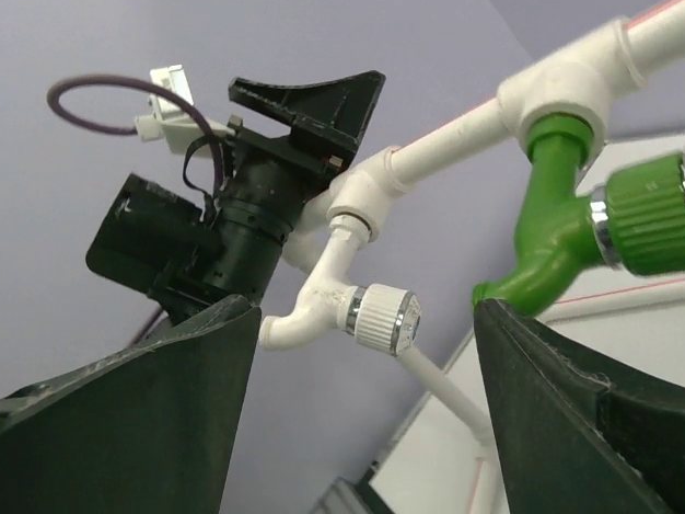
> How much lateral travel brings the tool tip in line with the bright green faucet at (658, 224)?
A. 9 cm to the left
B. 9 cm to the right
B
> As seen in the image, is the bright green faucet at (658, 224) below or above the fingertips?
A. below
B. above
B
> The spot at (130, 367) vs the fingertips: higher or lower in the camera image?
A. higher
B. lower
B
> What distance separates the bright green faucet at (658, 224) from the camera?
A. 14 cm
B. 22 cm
A
